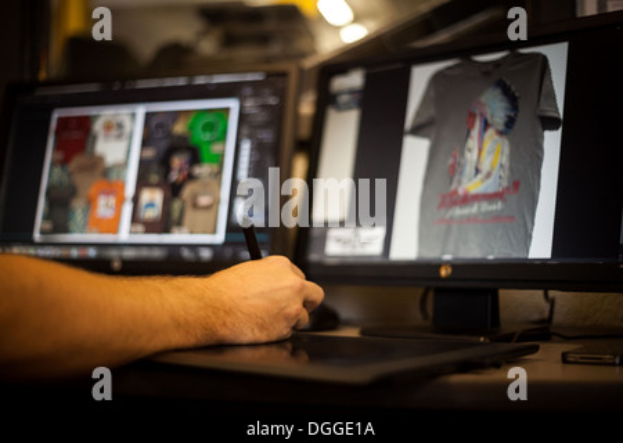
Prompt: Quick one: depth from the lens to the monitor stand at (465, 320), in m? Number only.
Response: 1.182

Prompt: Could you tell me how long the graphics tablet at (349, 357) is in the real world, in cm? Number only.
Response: 32.7

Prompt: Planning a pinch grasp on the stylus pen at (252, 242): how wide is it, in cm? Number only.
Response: 1.1

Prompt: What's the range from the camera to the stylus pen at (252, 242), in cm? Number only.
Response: 111.3

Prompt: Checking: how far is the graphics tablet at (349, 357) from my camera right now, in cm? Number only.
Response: 84.3

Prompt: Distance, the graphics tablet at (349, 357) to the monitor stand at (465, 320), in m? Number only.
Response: 0.372

